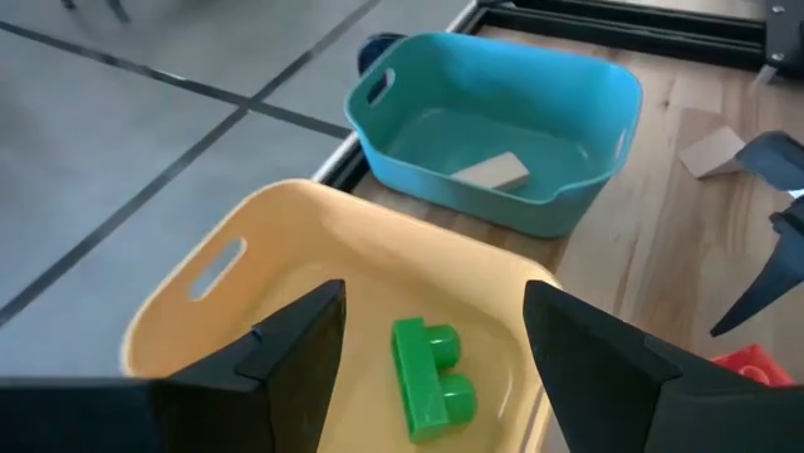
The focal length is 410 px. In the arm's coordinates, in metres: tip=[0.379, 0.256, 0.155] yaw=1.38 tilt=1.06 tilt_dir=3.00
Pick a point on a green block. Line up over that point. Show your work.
Green block: at (430, 379)
Going straight down, the gripper lands at: (451, 445)
Gap right in the picture ≈ -0.009 m
Gap up in the picture ≈ 0.027 m
Picture right, in the arm's axes = (cos(yaw), sin(yaw)) = (cos(1.38), sin(1.38)) = (0.190, 0.982)
Picture up, in the arm's axes = (-sin(yaw), cos(yaw)) = (-0.982, 0.190)
Move = gap right × picture right + gap up × picture up = -0.009 × (0.190, 0.982) + 0.027 × (-0.982, 0.190) = (-0.028, -0.004) m
Goal = tip + move = (0.379, 0.256) + (-0.028, -0.004) = (0.351, 0.252) m
Distance to move = √((-0.028)² + (-0.004)²) = 0.028 m
Already lined up (within 0.02 m)? 0.028 ≥ 0.02, so no
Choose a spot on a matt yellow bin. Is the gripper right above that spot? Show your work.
Matt yellow bin: at (290, 239)
Going straight down, the gripper lands at: (451, 445)
Gap right in the picture ≈ -0.105 m
Gap up in the picture ≈ 0.129 m
Picture right, in the arm's axes = (cos(yaw), sin(yaw)) = (cos(1.38), sin(1.38)) = (0.190, 0.982)
Picture up, in the arm's axes = (-sin(yaw), cos(yaw)) = (-0.982, 0.190)
Move = gap right × picture right + gap up × picture up = -0.105 × (0.190, 0.982) + 0.129 × (-0.982, 0.190) = (-0.147, -0.079) m
Goal = tip + move = (0.379, 0.256) + (-0.147, -0.079) = (0.232, 0.177) m
Distance to move = √((-0.147)² + (-0.079)²) = 0.167 m
Lined up (within 0.02 m)? 0.167 ≥ 0.02, so no
